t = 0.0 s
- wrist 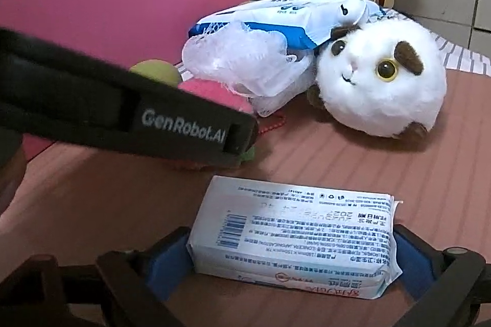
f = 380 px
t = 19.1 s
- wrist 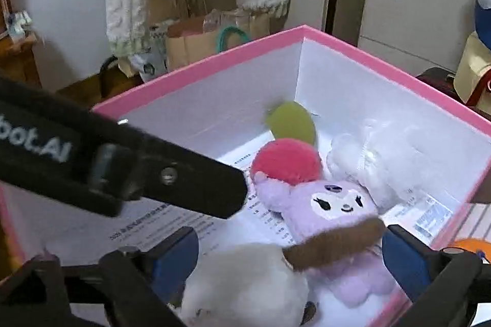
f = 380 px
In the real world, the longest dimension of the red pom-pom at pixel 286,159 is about 5.3cm.
